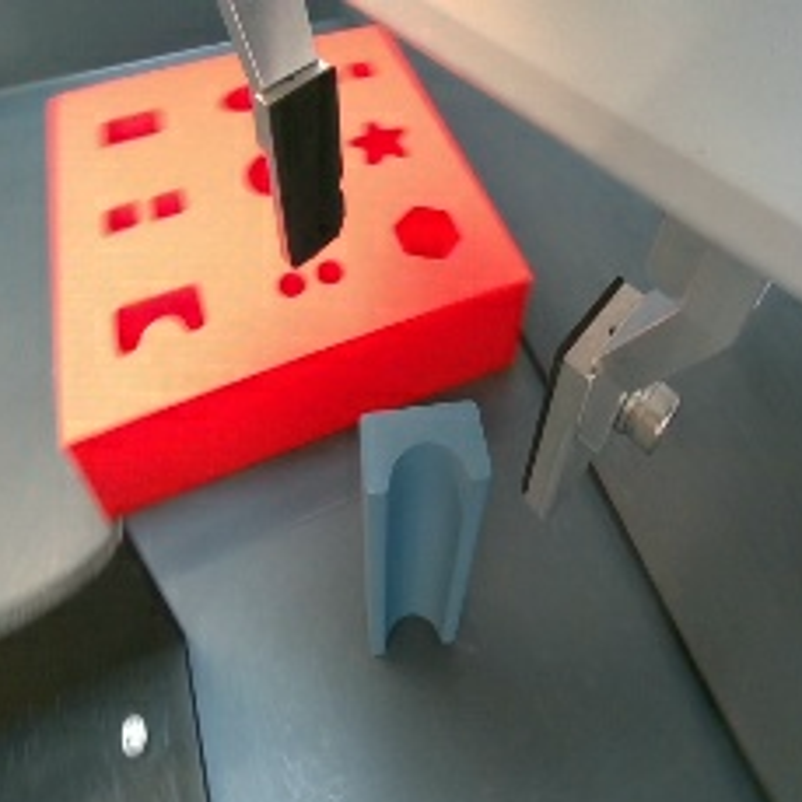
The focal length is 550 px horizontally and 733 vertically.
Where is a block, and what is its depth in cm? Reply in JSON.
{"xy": [190, 351], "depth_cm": 25.3}
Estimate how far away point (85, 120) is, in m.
0.339
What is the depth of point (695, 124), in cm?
6.5
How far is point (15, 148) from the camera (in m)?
0.411
